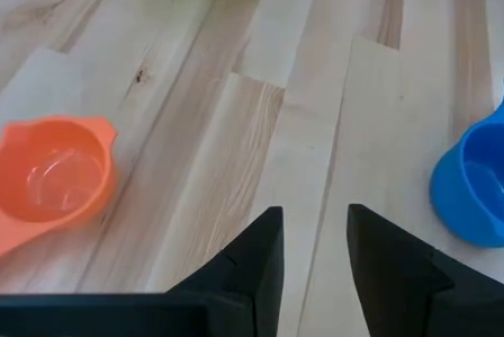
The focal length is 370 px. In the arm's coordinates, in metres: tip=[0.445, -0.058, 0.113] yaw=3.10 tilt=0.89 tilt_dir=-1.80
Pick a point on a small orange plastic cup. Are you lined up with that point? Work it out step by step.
Small orange plastic cup: at (38, 187)
Going straight down, the gripper lands at: (256, 292)
Error right in the picture ≈ -0.127 m
Error up in the picture ≈ 0.050 m
Picture right, in the arm's axes = (cos(yaw), sin(yaw)) = (cos(3.10), sin(3.10)) = (-0.999, 0.042)
Picture up, in the arm's axes = (-sin(yaw), cos(yaw)) = (-0.042, -0.999)
Move = error right × picture right + error up × picture up = -0.127 × (-0.999, 0.042) + 0.050 × (-0.042, -0.999) = (0.125, -0.055) m
Goal = tip + move = (0.445, -0.058) + (0.125, -0.055) = (0.570, -0.113) m
Length of the move = √(0.125² + (-0.055)²) = 0.137 m
Lined up (within 0.02 m)? 0.137 ≥ 0.02, so no
